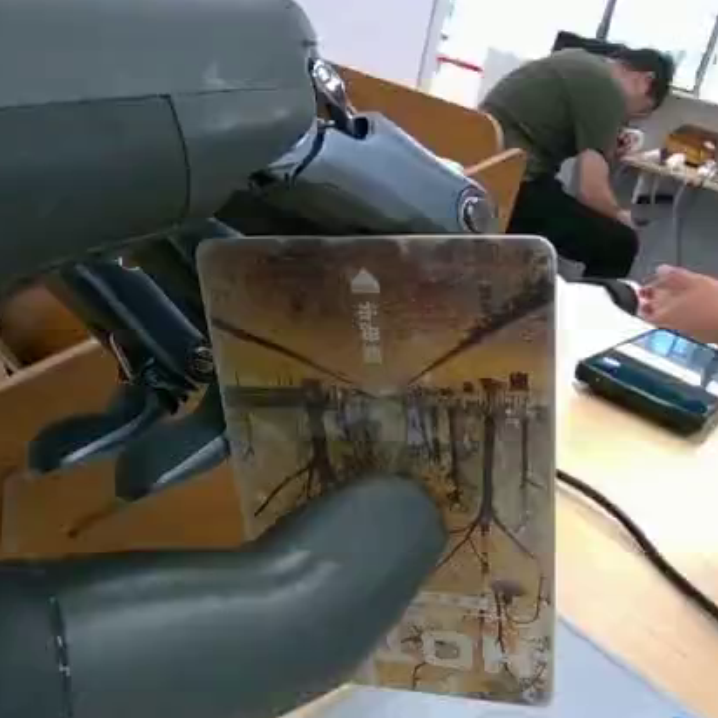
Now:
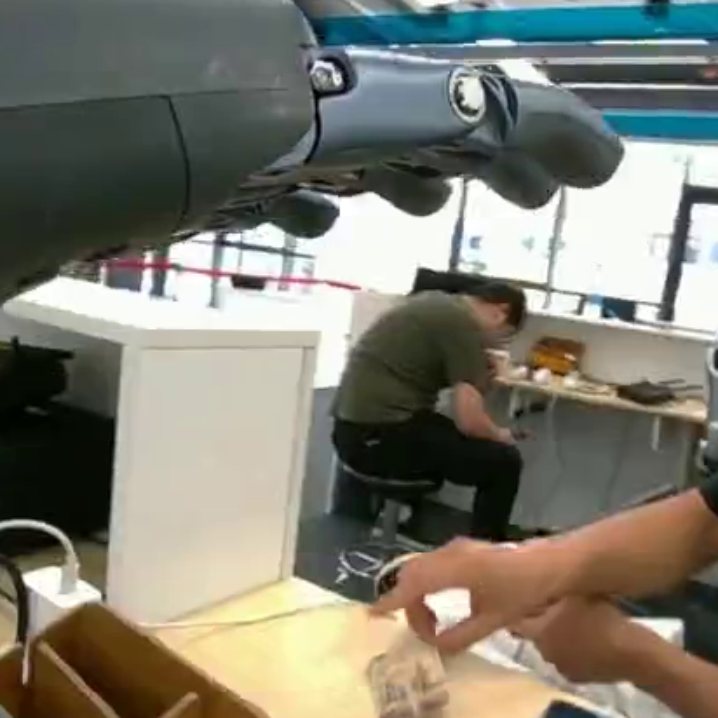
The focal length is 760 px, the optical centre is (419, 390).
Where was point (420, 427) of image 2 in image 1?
[536, 194]
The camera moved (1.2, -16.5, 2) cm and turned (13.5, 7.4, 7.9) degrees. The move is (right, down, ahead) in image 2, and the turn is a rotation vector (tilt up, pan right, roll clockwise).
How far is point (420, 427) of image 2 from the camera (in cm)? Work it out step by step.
Same point in image 1: (536, 194)
Lens distortion: small
With the camera's turn undone = (536, 194) rotated by (-13.5, -7.4, -7.9) degrees = (420, 371)
Parallax in y = 371 − 427 = -56 px
Pixels from centre = 371 − 390 = -19 px
Depth = (focal length × move down − pixels from centre × move ahead) ÷ parallax = (760 × (-16.5) − (-19) × 2) ÷ (-56) = (-12540 − (-38)) ÷ (-56) = -12502 ÷ (-56) = 223.2 cm
